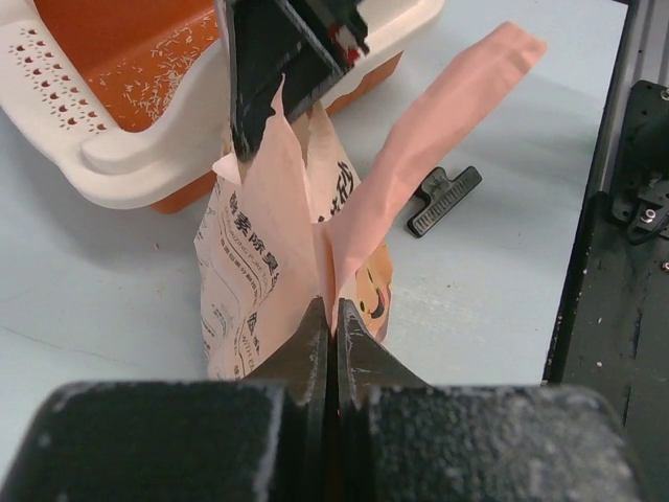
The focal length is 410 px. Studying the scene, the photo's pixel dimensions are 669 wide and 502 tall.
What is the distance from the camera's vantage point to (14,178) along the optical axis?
430mm

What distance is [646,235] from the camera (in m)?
0.414

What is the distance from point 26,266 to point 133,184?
0.186m

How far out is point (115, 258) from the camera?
1.320 feet

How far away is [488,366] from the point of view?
380 mm

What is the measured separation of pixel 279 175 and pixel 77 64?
427 mm

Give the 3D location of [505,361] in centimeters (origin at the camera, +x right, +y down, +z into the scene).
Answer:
(15.7, 10.1, 38.2)

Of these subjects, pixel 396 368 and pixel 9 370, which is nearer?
pixel 396 368

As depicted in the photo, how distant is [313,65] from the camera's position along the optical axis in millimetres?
209

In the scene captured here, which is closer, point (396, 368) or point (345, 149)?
point (396, 368)

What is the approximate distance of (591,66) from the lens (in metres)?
0.507

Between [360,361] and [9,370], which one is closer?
[360,361]

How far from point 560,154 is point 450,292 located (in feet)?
0.712

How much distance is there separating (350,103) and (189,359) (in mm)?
327

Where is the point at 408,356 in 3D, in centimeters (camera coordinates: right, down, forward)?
(6.5, 9.5, 38.1)

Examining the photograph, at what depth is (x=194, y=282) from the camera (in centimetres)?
39.6

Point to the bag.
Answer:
[313, 241]

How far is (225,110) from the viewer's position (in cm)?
32.2
